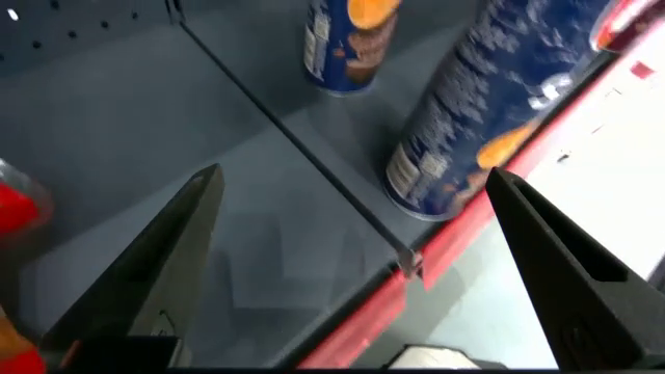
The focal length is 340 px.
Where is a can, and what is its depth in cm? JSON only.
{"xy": [349, 26], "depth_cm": 24.2}
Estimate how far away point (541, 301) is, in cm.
9.7
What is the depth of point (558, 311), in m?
0.09
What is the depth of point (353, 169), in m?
0.26
